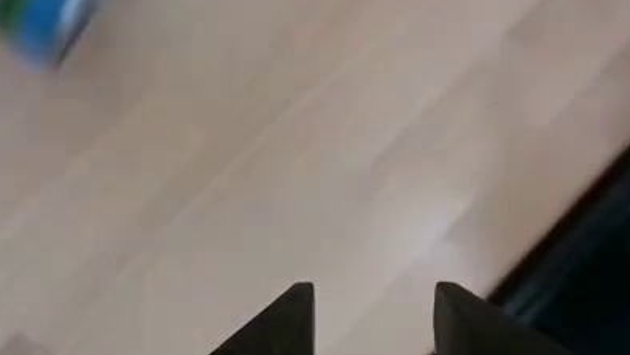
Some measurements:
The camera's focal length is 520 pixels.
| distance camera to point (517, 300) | 0.242 meters |
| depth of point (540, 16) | 0.209 meters |
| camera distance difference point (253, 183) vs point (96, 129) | 0.024 meters |
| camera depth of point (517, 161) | 0.225 meters |
